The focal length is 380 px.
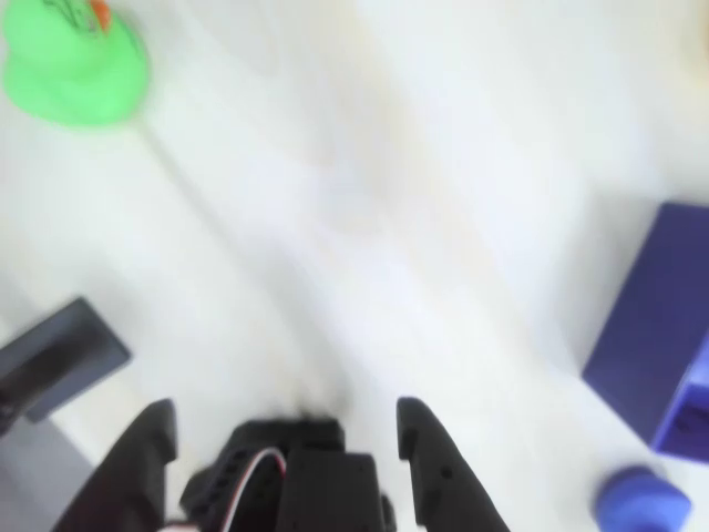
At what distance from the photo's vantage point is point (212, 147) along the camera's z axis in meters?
0.256

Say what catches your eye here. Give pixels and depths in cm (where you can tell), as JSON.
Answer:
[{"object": "green duck", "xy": [74, 62]}, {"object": "bench", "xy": [365, 200], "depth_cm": 26.4}]

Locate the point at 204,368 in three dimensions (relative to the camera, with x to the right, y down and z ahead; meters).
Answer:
(-0.084, 0.054, 0.270)

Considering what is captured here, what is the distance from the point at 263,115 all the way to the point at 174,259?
0.113 meters

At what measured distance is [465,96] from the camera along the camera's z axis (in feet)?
0.850

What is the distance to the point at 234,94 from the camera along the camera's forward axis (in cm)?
25.2

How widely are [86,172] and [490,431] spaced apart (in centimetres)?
33.3

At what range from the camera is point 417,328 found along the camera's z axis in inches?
10.75

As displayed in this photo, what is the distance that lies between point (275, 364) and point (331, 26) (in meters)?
0.228

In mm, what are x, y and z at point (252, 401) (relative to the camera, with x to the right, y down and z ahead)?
(-51, 79, 273)

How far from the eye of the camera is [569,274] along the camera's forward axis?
27.5cm

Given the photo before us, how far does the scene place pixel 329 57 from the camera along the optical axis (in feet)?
0.826

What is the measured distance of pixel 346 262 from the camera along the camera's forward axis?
267 millimetres

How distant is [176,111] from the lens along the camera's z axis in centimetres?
25.2

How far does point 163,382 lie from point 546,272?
0.282m
